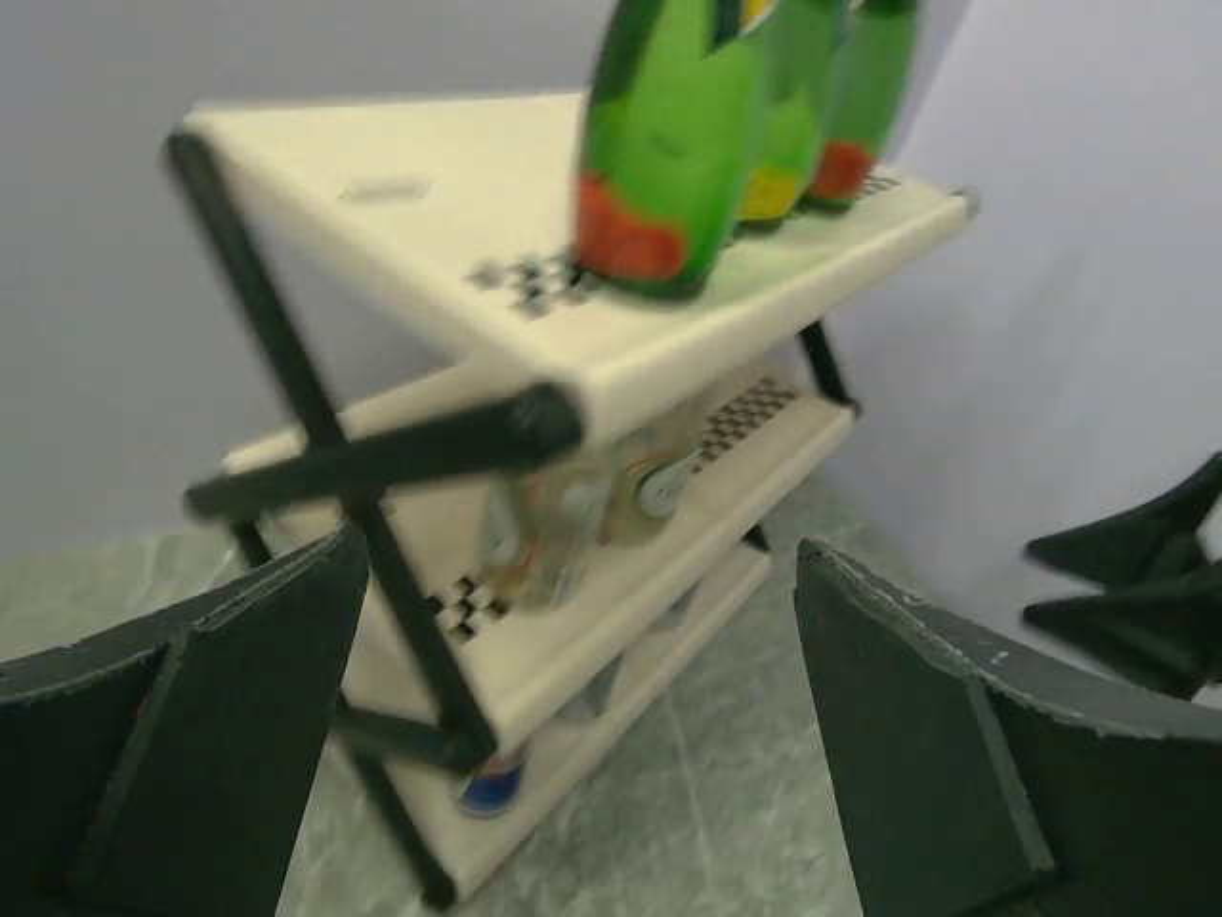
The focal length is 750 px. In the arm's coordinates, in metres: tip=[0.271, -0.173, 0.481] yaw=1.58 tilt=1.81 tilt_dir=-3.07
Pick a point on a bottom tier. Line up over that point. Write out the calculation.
Bottom tier: pixel (468, 845)
Where the gripper would land: (550, 644)
Gap right in the picture ≈ 0.011 m (measured in the arm's xy plane; from this camera angle, the point appears left of the landing spot)
Gap up in the picture ≈ 0.148 m (measured in the arm's xy plane; from this camera angle, the point appears below the landing spot)
Picture right, in the arm's axes = (cos(yaw), sin(yaw)) = (cos(1.58), sin(1.58)) = (-0.009, 1.000)
Picture up, in the arm's axes = (-sin(yaw), cos(yaw)) = (-1.000, -0.009)
Move = gap right · picture right + gap up · picture up = 0.011 · (-0.009, 1.000) + 0.148 · (-1.000, -0.009) = (-0.148, 0.010) m
New position = tip + move = (0.271, -0.173) + (-0.148, 0.010) = (0.123, -0.163) m
Length of the move = √((-0.148)² + 0.010²) = 0.148 m
Lined up already (within 0.02 m)? 0.148 ≥ 0.02, so no
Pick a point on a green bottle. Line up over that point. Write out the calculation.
Green bottle: pixel (808, 27)
Where the gripper would land: (550, 644)
Gap right in the picture ≈ 0.072 m
Gap up in the picture ≈ 0.270 m
Picture right, in the arm's axes = (cos(yaw), sin(yaw)) = (cos(1.58), sin(1.58)) = (-0.009, 1.000)
Picture up, in the arm's axes = (-sin(yaw), cos(yaw)) = (-1.000, -0.009)
Move = gap right · picture right + gap up · picture up = 0.072 · (-0.009, 1.000) + 0.270 · (-1.000, -0.009) = (-0.271, 0.070) m
New position = tip + move = (0.271, -0.173) + (-0.271, 0.070) = (0.000, -0.103) m
Length of the move = √((-0.271)² + 0.070²) = 0.280 m
Lined up already (within 0.02 m)? 0.280 ≥ 0.02, so no
